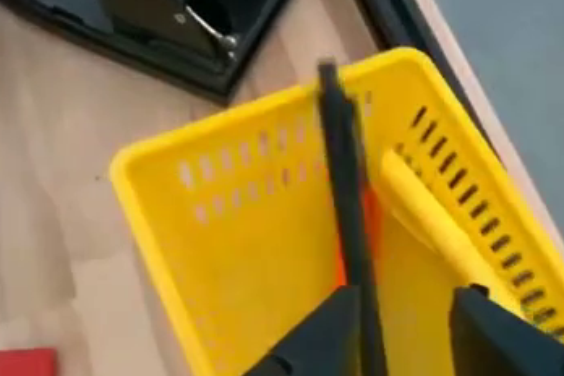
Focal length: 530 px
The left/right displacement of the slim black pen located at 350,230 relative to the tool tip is 1.4 centimetres left.
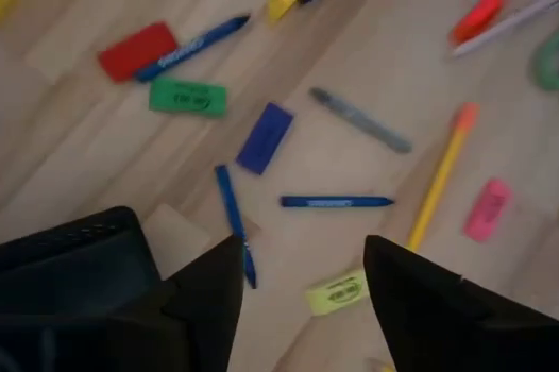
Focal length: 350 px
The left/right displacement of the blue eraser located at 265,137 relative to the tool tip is 2.0 centimetres left.
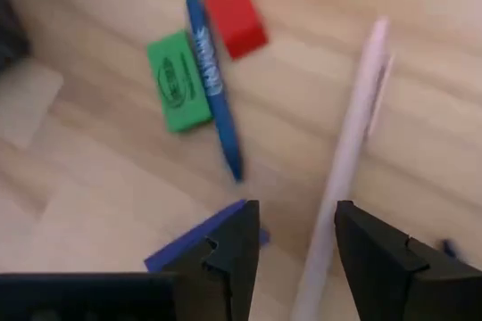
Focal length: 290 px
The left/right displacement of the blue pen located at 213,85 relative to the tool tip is 3.7 centimetres left.
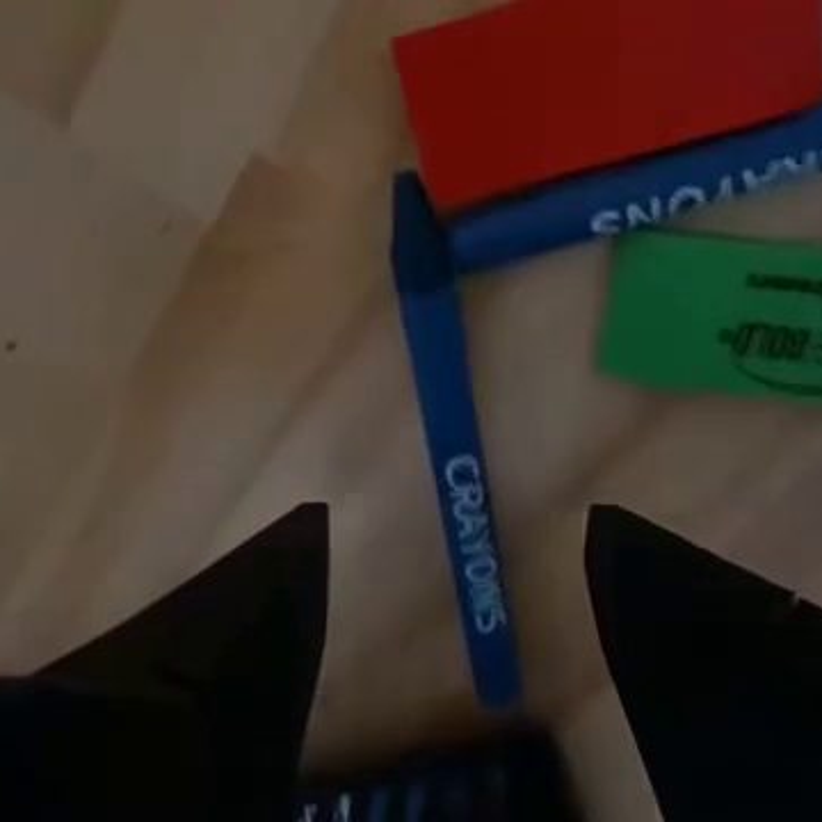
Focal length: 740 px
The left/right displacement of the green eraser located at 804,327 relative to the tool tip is 4.2 centimetres right.
